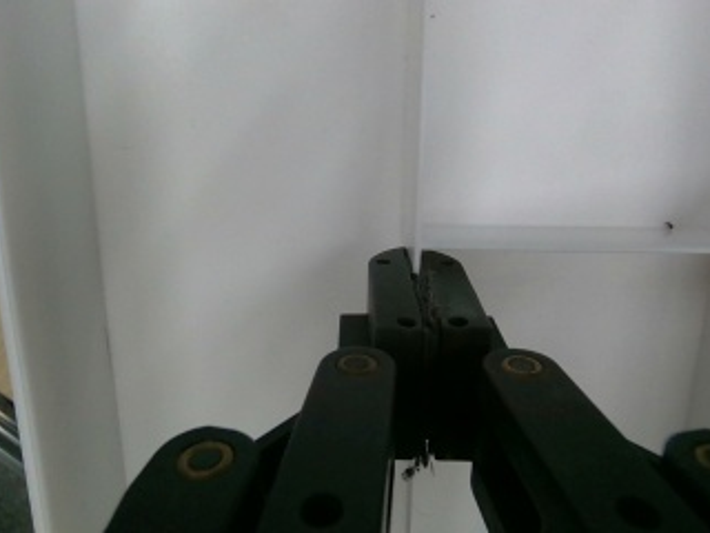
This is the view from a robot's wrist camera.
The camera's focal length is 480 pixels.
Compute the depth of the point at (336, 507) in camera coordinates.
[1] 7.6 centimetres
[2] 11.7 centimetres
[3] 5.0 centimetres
3
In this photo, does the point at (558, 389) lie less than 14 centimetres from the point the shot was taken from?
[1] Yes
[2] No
1
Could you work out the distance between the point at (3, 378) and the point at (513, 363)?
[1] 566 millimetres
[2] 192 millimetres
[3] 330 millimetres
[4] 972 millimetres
3
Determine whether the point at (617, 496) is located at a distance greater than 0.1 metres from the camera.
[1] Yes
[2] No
2
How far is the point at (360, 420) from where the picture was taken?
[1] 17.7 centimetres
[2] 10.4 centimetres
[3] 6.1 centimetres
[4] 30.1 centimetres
3
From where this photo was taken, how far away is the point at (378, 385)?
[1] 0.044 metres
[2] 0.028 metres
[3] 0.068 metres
3
